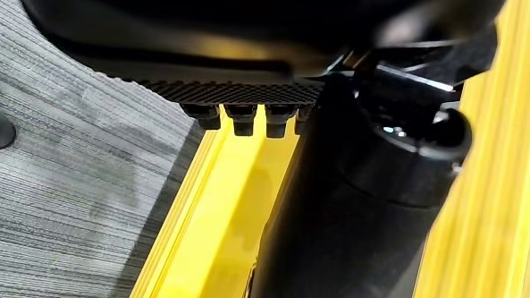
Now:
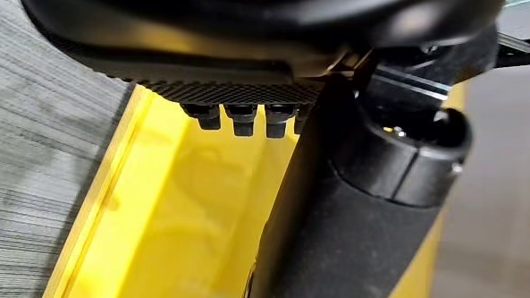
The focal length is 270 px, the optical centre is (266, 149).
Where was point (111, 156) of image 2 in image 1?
[191, 175]
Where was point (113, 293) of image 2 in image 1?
out of view
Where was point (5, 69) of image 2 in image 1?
[100, 90]
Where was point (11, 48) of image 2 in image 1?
hidden
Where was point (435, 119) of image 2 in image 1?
on the gripper
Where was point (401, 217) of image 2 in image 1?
on the gripper
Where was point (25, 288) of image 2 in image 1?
out of view
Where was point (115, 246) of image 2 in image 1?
[191, 265]
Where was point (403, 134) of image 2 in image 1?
on the gripper
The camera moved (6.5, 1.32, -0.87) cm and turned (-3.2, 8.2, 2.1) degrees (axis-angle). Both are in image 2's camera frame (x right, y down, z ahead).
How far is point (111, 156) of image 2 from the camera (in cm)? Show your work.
In image 1: (191, 175)
Lens distortion: small
Corrected for the turn = (191, 175) rotated by (3.2, -8.2, -2.1) degrees = (149, 164)
Disparity in x = 149 - 111 = 38 px
Pixels from centre = 149 - 266 = -117 px
Depth = (focal length × move right - pixels from centre × move ahead) / disparity = (270 × 6.5 - (-117) × (-0.87)) / 38 = (1755 - 101.79) / 38 = 1653.21 / 38 = 43.5 cm
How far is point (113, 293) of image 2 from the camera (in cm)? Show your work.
In image 1: out of view, so can't triangulate
Estimated depth ≈ 43.2 cm
